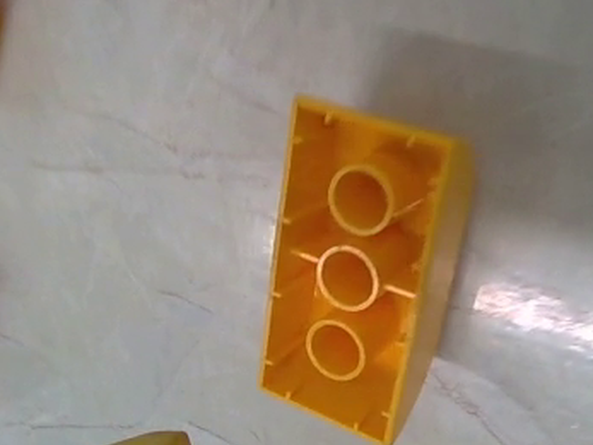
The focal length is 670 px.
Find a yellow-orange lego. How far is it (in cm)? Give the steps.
Pixel: (376, 199)
Edges: (275, 255), (448, 294)
Size in pixels = √((448 - 275)² + (294 - 255)²) = 177 px
Real size ≈ 3.5 cm
Depth = focal length · real size / size in pixels = 670 · 3.5 / 177 = 13.2 cm
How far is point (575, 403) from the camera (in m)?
0.138
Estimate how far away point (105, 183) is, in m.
0.179
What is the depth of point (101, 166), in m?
0.178
